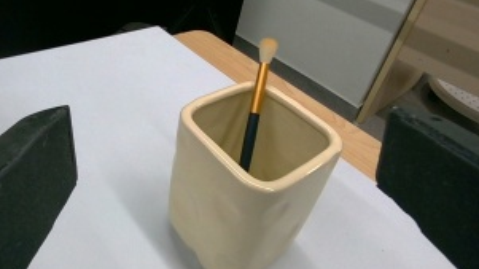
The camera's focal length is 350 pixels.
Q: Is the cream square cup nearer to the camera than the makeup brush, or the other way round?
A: the cream square cup
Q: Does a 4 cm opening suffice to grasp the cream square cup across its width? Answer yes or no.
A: no
